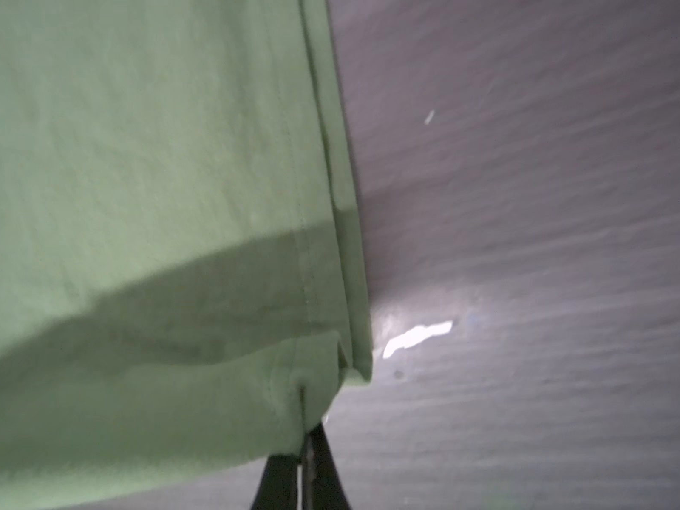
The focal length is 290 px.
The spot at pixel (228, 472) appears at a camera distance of 182 mm.
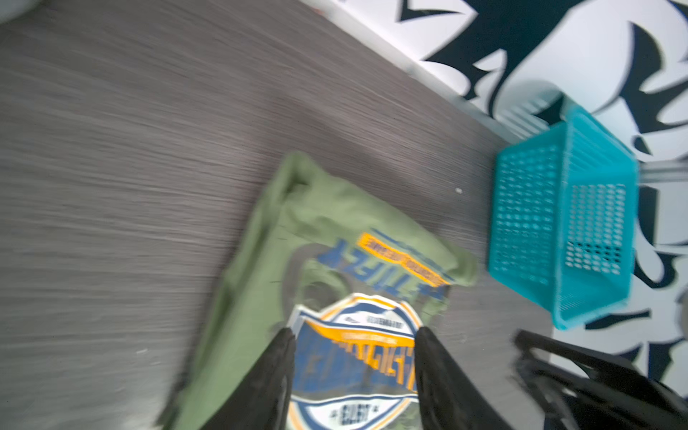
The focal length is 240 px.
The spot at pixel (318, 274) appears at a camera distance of 185 mm.
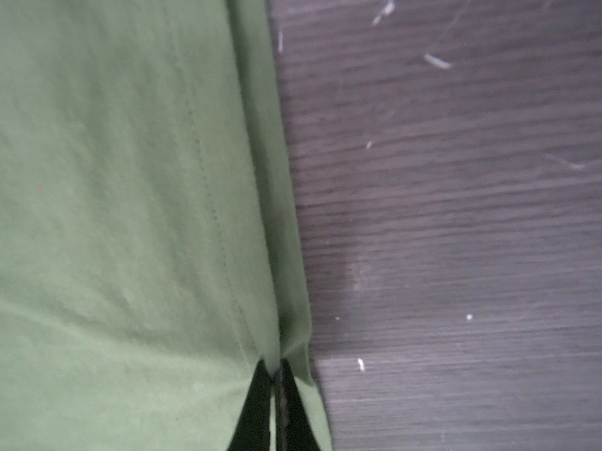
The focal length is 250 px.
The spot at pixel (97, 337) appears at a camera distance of 81 mm.
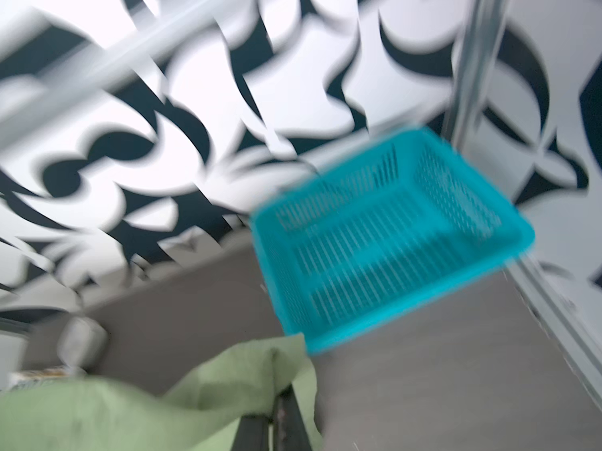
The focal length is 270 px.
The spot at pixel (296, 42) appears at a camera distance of 364 mm.
